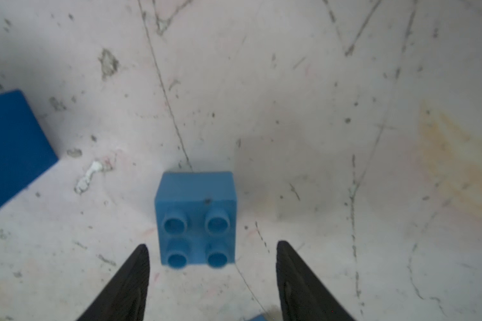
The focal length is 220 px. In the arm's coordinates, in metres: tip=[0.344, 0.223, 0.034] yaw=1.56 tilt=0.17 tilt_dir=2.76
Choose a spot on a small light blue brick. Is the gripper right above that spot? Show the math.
Small light blue brick: pixel (196, 211)
Spot straight below the gripper: (212, 256)
Error right in the image ≈ -0.007 m
Error up in the image ≈ 0.026 m
Image right, in the arm's axes = (cos(yaw), sin(yaw)) = (cos(1.56), sin(1.56)) = (0.011, 1.000)
Image up, in the arm's axes = (-sin(yaw), cos(yaw)) = (-1.000, 0.011)
Move = error right × image right + error up × image up = -0.007 × (0.011, 1.000) + 0.026 × (-1.000, 0.011) = (-0.026, -0.007) m
Target = tip + move = (0.344, 0.223) + (-0.026, -0.007) = (0.318, 0.216) m
Distance to move = √((-0.026)² + (-0.007)²) = 0.027 m
Lined up (within 0.02 m)? 0.027 ≥ 0.02, so no
